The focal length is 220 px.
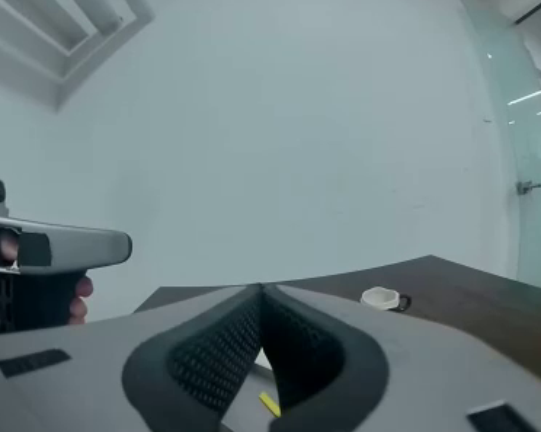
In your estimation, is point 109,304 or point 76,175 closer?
point 76,175

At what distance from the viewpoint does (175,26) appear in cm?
76.9

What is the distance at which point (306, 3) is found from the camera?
81.1 centimetres

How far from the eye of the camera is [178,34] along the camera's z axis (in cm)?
77.5

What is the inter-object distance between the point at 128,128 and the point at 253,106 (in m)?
0.568

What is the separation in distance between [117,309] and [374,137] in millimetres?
1432

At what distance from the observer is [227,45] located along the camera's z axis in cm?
80.6

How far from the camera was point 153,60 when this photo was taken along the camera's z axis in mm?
781

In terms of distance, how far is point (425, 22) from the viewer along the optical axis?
0.877 metres

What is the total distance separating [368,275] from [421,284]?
0.713ft

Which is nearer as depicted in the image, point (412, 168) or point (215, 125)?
point (215, 125)

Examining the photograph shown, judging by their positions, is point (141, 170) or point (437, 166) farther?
point (437, 166)

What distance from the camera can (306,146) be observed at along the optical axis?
2.906 feet

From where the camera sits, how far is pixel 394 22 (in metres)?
0.862

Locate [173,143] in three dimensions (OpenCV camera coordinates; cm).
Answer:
(-40.7, -29.6, 83.6)

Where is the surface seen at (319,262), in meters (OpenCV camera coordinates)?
(0.207, 0.201, 0.941)

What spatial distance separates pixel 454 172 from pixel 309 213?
0.843m

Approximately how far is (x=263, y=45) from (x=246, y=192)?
2.254 feet

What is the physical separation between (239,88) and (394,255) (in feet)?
3.402

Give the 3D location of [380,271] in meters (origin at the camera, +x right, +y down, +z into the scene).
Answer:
(0.472, 0.249, 0.915)

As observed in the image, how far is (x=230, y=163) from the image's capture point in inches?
34.11
